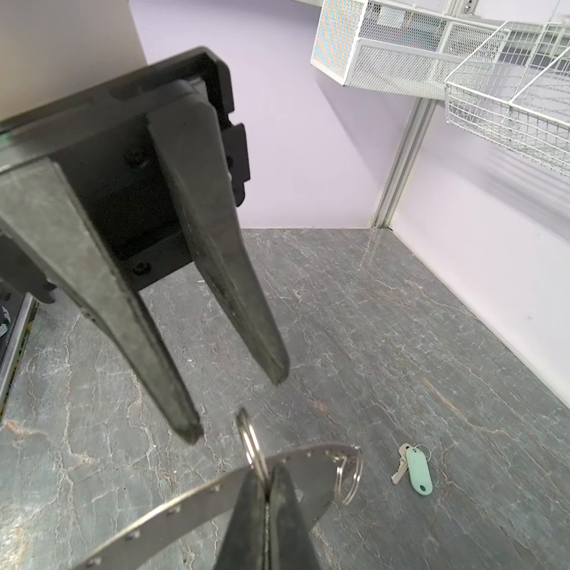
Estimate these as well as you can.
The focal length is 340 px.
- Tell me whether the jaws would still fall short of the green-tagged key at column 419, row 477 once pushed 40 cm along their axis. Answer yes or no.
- No.
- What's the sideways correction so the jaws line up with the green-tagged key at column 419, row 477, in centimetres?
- 17 cm right.
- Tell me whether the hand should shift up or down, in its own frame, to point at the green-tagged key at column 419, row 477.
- Down.
